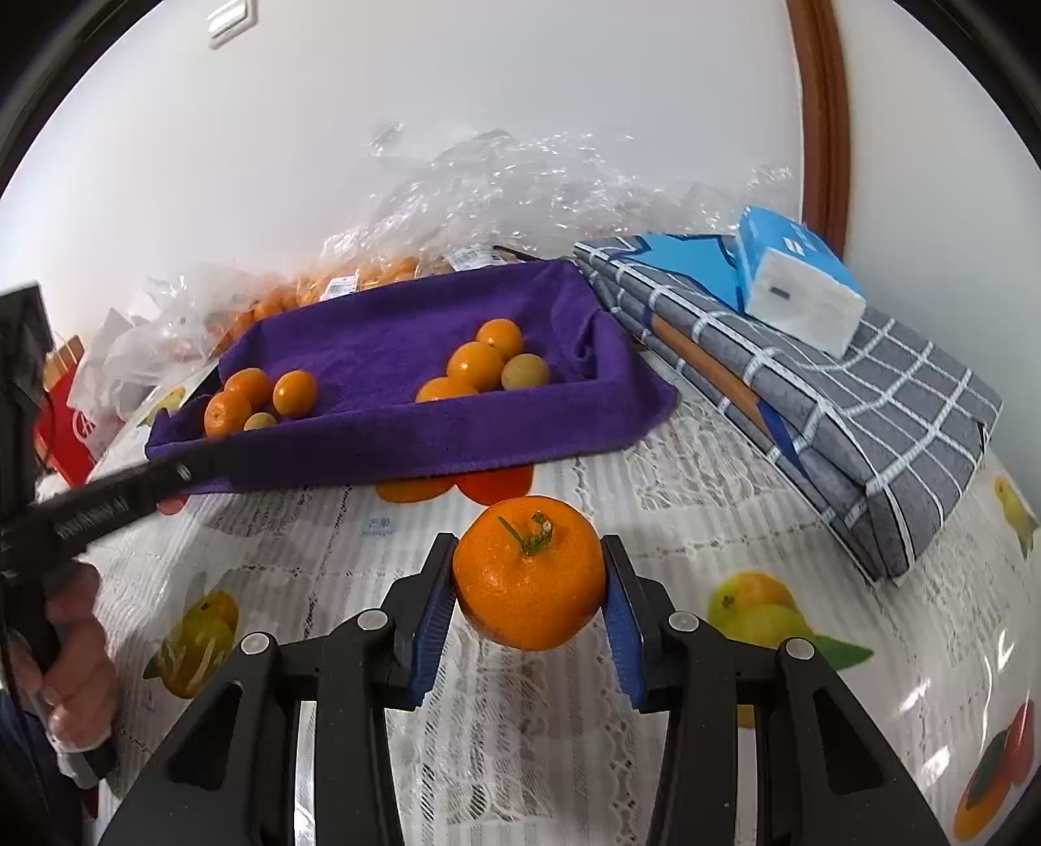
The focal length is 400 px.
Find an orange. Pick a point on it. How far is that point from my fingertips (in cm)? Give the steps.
Where the fingertips would meet: at (531, 554), depth ~ 12.9 cm
Orange: at (529, 576), depth ~ 9.0 cm
Ahead = object depth - fingertip depth = 9.0 - 12.9 = -3.9 cm
Right of the fingertips ~ -0.1 cm
Down from the fingertips ~ -0.6 cm
Straight-line distance = sqrt(ahead**2 + right**2 + down**2) = sqrt((-3.9)**2 + (-0.1)**2 + (-0.6)**2) = 3.9 cm
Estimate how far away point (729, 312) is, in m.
0.212
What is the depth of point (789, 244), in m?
0.211
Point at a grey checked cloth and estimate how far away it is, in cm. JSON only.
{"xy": [869, 459], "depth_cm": 12.2}
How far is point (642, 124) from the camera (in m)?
0.373
